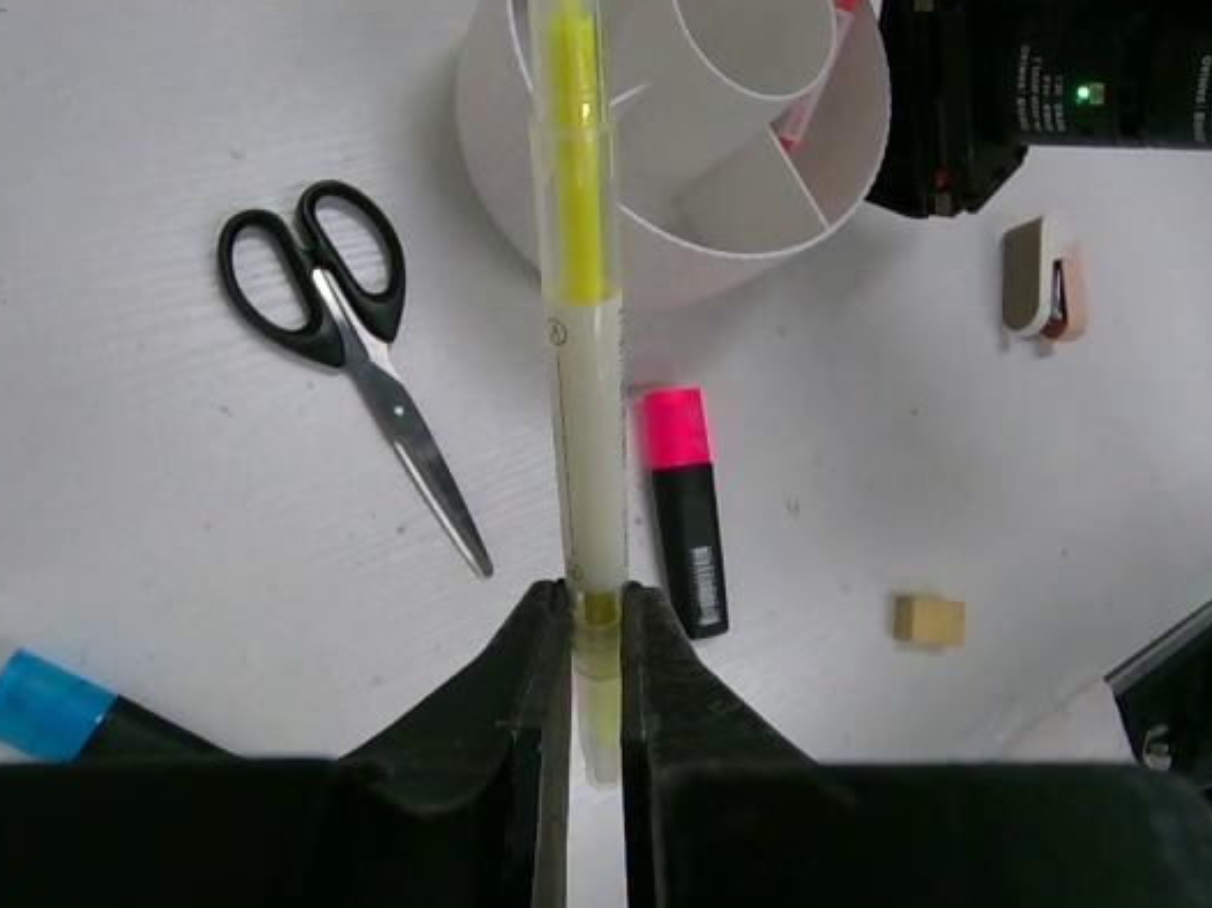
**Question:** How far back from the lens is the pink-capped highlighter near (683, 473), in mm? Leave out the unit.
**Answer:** 373

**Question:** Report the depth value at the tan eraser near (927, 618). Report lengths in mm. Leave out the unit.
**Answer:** 429

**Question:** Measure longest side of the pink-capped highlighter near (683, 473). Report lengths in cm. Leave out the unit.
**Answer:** 10.3

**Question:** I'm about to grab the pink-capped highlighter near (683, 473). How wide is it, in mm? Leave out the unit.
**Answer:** 25

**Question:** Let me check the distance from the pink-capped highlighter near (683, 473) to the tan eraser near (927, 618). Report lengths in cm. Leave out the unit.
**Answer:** 14.8

